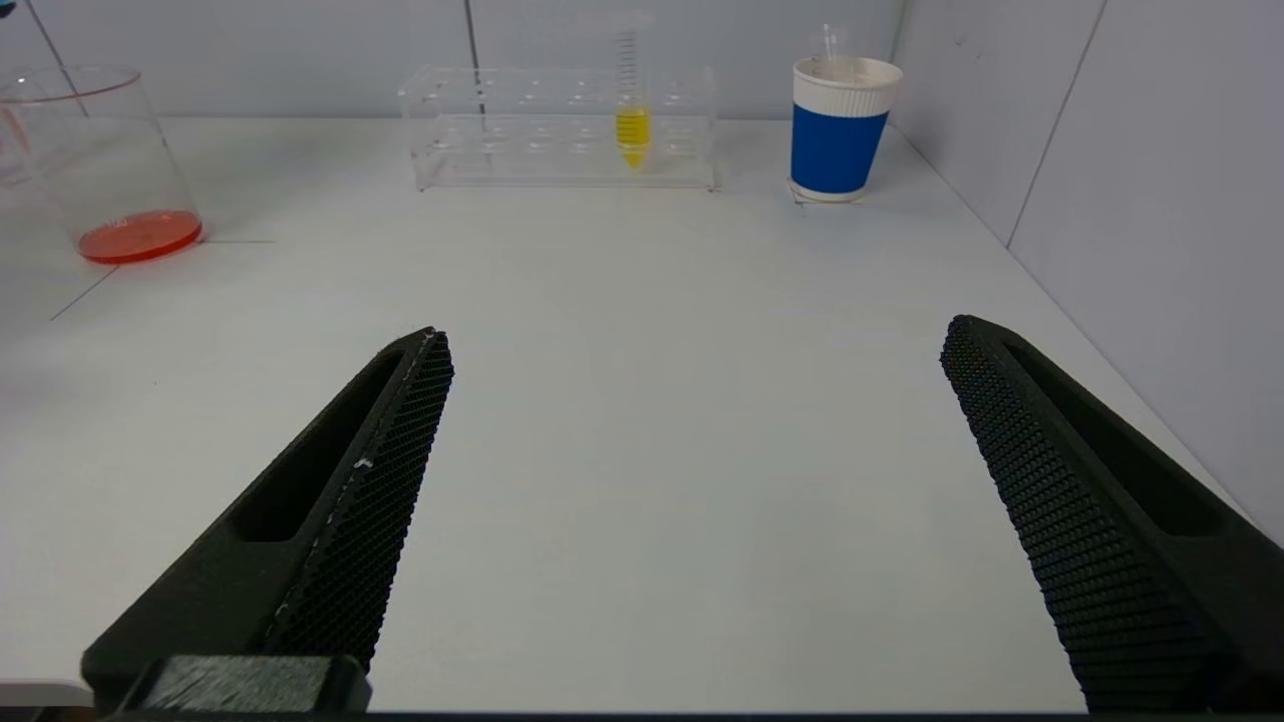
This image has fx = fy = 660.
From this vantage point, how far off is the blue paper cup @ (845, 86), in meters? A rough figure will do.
0.44 m.
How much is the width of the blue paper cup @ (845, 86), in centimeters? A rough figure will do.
6 cm.
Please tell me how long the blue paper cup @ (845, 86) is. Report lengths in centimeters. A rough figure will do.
11 cm.
